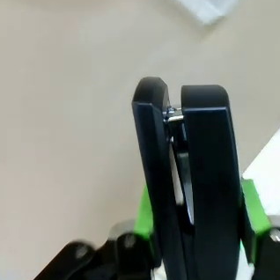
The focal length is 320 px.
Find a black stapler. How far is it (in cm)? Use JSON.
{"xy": [202, 153], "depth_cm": 12.2}
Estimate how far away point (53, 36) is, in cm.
41.4
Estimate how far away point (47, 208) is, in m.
0.397
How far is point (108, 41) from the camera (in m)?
0.427
